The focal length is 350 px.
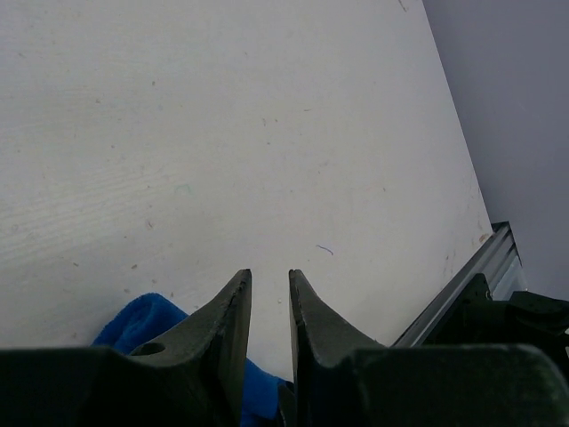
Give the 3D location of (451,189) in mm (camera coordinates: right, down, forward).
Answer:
(259, -44, 555)

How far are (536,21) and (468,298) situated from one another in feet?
1.50

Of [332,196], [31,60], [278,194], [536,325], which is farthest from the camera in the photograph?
[536,325]

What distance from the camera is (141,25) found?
254mm

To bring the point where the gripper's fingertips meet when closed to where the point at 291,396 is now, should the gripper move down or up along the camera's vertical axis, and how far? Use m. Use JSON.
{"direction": "down", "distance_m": 0.107}

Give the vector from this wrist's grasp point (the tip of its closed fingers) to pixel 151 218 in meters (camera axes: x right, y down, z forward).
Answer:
(-0.087, -0.023, 0.088)

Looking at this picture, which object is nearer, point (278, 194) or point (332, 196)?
point (278, 194)

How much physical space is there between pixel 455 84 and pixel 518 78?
10.4 centimetres

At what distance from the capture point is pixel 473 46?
24.50 inches

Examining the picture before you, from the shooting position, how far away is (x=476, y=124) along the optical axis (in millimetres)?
660

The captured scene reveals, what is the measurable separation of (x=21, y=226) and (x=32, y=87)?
83mm

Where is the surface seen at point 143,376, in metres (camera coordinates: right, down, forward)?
(-0.018, 0.020, 0.043)

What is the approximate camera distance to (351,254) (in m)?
0.37

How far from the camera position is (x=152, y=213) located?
23.7 cm

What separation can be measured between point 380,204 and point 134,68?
294mm

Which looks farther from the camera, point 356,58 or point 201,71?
point 356,58

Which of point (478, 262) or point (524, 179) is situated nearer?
point (478, 262)

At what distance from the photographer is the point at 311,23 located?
38.9 centimetres

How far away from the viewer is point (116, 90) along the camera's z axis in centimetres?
23.5

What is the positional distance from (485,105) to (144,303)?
0.68 meters

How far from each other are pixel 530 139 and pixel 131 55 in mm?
654

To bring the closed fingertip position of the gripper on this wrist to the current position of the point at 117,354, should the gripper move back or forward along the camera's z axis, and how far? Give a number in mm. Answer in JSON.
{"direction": "back", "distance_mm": 108}

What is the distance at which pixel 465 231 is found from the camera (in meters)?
0.56

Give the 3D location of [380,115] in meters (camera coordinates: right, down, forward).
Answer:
(0.117, -0.132, 0.450)

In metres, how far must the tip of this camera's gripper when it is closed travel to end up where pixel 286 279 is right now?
0.16

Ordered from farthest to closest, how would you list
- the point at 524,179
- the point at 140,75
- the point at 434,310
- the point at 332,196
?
the point at 524,179
the point at 434,310
the point at 332,196
the point at 140,75

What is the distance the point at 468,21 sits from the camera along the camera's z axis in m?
0.61
